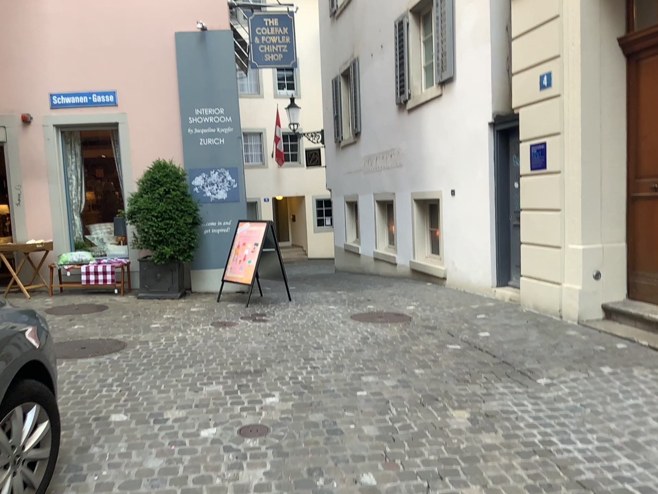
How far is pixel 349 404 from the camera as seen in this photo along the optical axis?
3.41m

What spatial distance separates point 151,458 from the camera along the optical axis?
2723 millimetres

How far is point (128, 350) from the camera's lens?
4.48 m

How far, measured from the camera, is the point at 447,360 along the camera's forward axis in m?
4.29

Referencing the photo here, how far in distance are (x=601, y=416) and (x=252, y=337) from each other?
284cm

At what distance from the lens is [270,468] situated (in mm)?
2641

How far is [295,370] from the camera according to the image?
4027 mm

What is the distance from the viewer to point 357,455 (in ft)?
9.12

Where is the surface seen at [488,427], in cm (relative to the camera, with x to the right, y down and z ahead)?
(94, 102, 311)

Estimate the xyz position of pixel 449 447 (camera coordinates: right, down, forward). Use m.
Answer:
(0.66, 1.05, 2.87)

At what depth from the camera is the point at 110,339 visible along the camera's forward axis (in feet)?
15.6

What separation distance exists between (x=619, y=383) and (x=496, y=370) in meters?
0.81

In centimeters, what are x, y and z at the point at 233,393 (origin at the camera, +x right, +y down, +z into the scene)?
(-58, 95, 357)

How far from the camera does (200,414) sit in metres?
3.24
